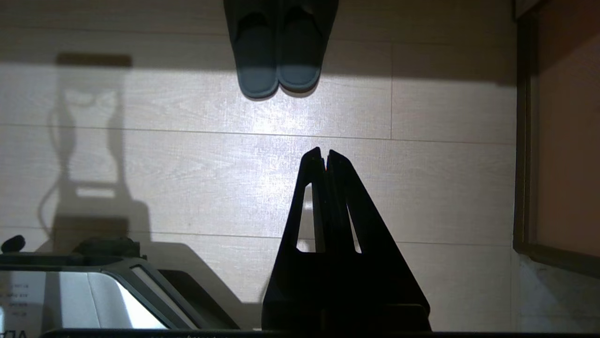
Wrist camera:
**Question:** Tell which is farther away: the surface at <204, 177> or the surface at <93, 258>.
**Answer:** surface at <204, 177>

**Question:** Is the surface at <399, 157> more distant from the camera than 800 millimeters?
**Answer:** Nope.

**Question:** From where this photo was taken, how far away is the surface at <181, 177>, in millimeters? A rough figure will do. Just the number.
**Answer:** 585

